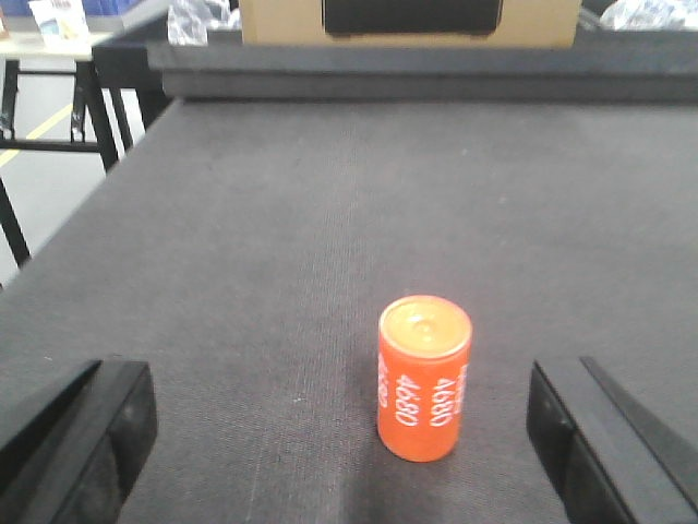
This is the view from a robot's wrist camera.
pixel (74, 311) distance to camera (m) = 0.409
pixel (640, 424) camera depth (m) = 0.089
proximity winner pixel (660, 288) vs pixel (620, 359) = pixel (620, 359)
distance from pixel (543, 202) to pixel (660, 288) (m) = 0.142
